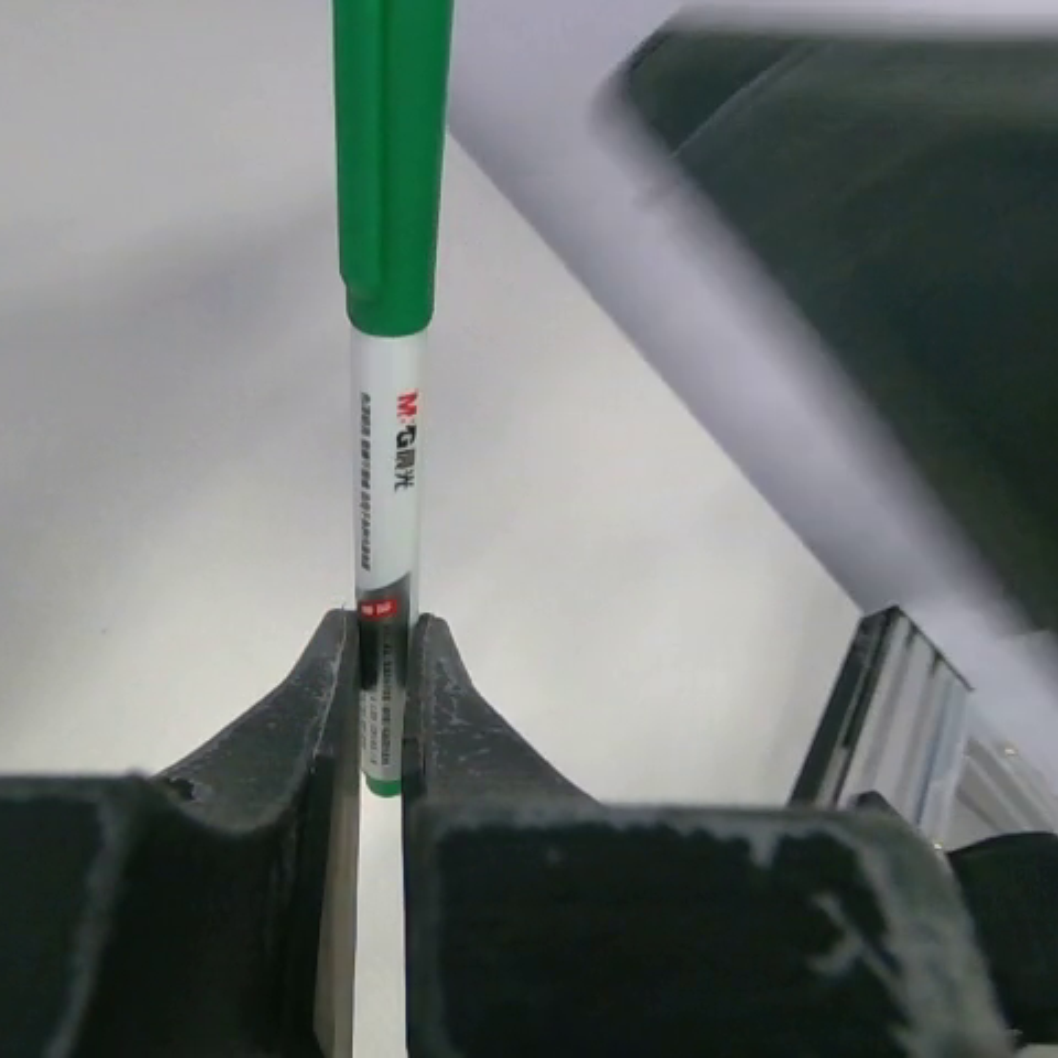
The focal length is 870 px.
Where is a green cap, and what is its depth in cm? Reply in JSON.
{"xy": [391, 42], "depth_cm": 8.5}
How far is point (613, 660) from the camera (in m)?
0.50
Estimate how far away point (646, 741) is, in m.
0.48
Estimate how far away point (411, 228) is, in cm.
9.9
